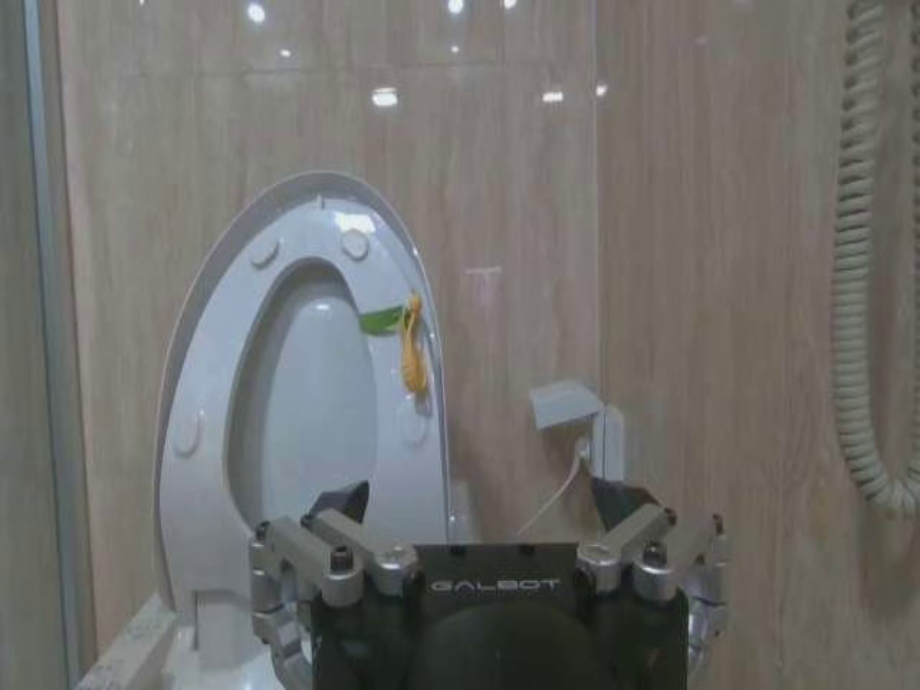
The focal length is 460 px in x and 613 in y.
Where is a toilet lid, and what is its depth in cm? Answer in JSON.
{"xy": [285, 403], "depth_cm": 66.7}
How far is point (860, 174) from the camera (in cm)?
29.0
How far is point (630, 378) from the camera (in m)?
0.780
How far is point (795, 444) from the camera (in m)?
0.391
